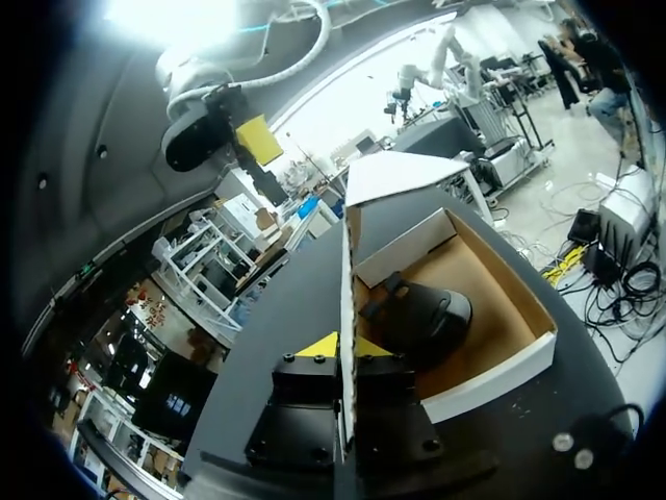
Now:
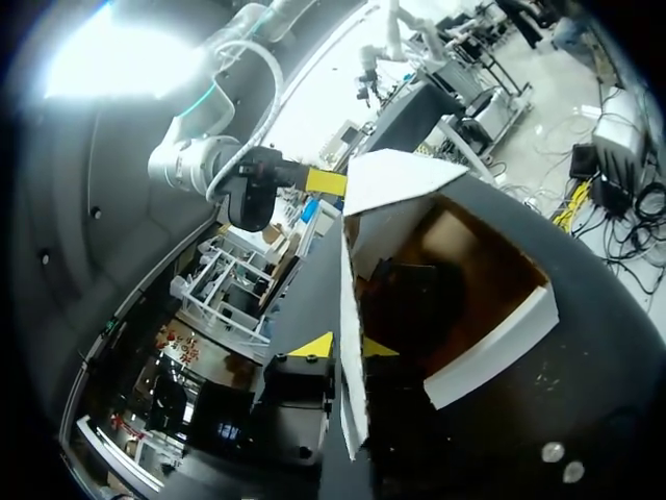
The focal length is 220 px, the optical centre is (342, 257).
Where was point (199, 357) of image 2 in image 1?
[164, 323]
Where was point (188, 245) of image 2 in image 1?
[181, 209]
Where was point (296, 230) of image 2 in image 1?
[289, 223]
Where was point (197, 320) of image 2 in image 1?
[171, 286]
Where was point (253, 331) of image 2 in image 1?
[223, 311]
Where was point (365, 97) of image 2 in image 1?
[392, 113]
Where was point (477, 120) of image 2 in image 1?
[492, 163]
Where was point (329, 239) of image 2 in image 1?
[324, 240]
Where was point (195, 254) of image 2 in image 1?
[184, 220]
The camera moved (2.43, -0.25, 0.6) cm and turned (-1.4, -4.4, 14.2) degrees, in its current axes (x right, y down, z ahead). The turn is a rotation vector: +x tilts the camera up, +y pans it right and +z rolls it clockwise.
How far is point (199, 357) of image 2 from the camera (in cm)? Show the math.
Match in image 1: (164, 323)
Lens distortion: too large to triangulate
Depth by eye ~ 240.5 cm
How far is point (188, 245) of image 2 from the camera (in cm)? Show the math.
Match in image 1: (181, 209)
Lens distortion: too large to triangulate
Depth by eye ~ 346.9 cm
